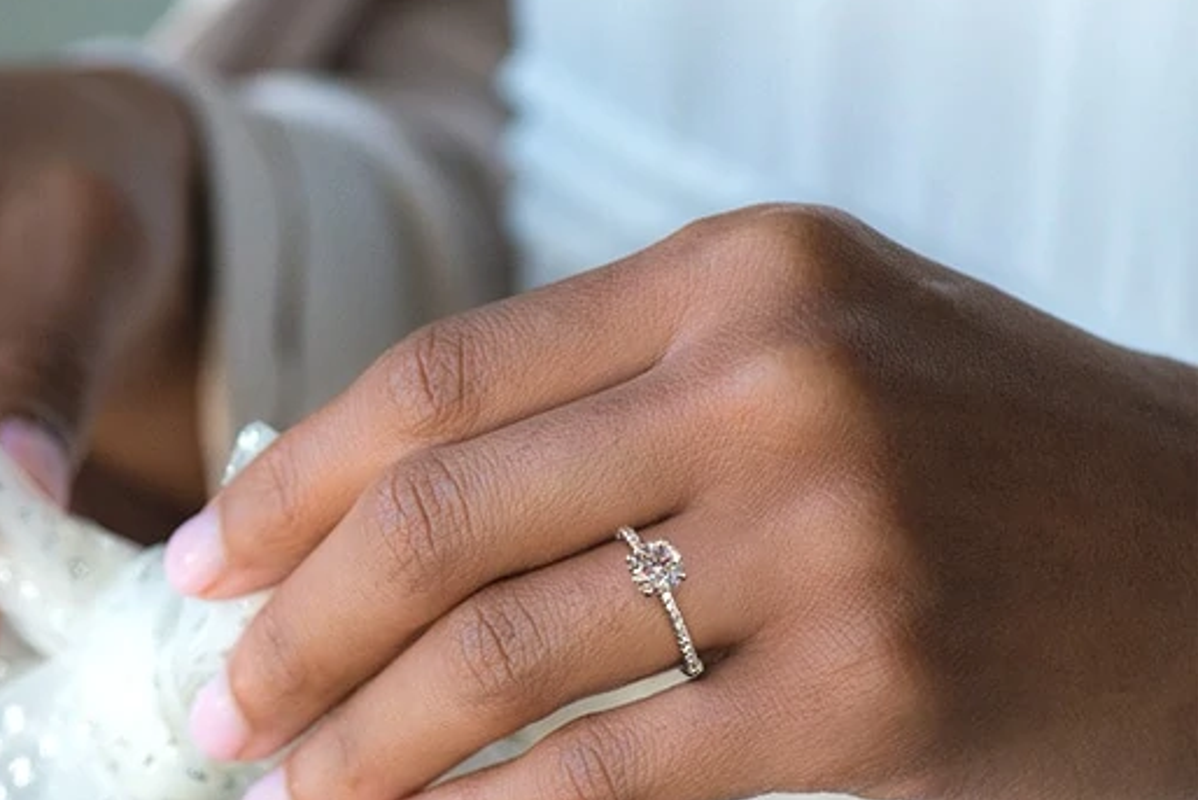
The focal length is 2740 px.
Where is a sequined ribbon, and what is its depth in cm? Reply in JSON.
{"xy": [136, 773], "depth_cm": 36.8}
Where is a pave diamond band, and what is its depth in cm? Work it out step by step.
Pixel: (663, 584)
Opposite edges: (632, 528), (700, 675)
Apparent span = sqrt((700 - 632)^2 + (675 - 528)^2) = 162 px
True span: about 1.9 cm
Distance from the camera = focal length * true span / apparent span = 2740 * 1.9 / 162 = 32.1 cm
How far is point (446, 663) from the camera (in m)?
0.325
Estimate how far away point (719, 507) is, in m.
0.316
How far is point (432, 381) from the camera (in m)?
0.329
